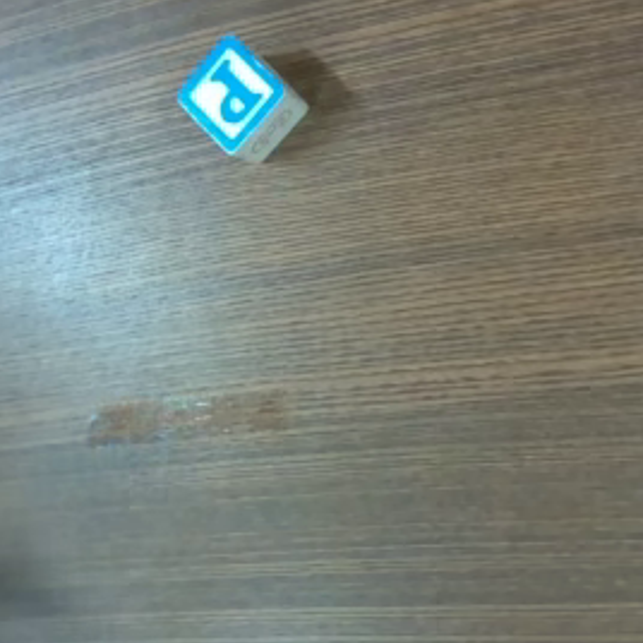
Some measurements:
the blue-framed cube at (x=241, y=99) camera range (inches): 10.5
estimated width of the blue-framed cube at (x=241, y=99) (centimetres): 3.7
